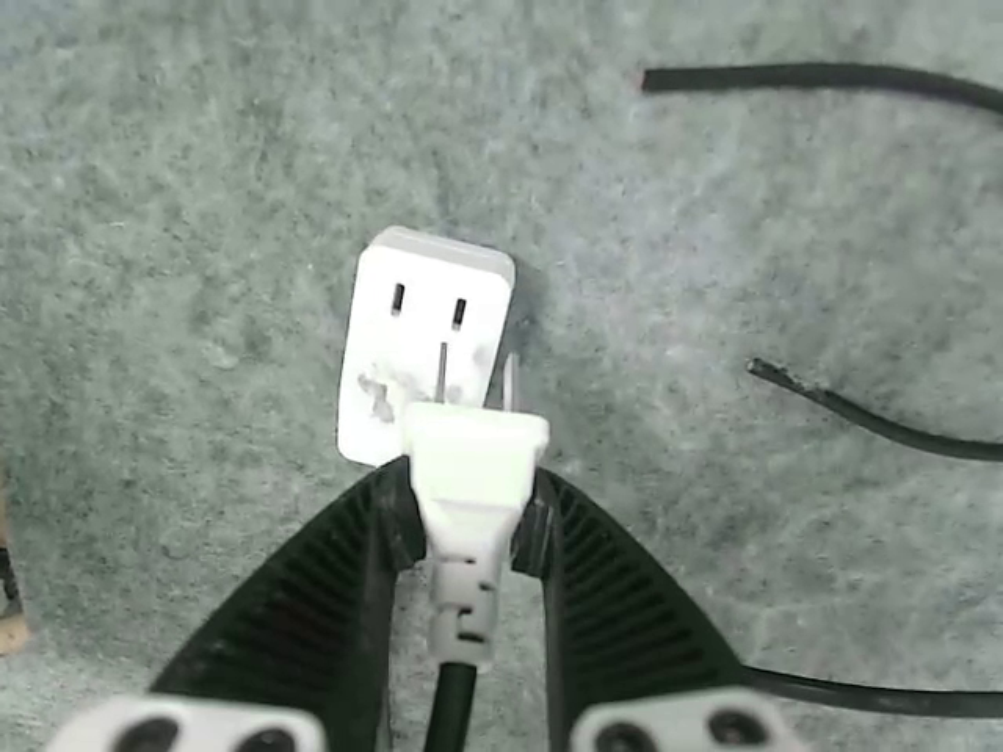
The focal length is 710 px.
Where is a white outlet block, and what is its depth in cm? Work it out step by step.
Location: (430, 290)
Edge pixels: (348, 338), (490, 369)
Size in pixels = √((490 − 348)² + (369 − 338)²) = 145 px
Actual size ≈ 3.0 cm
Depth = focal length × actual size ÷ size in pixels = 710 × 3.0 ÷ 145 = 14.7 cm
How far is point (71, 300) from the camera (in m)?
0.167
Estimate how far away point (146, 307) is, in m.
0.167
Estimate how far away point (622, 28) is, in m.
0.135
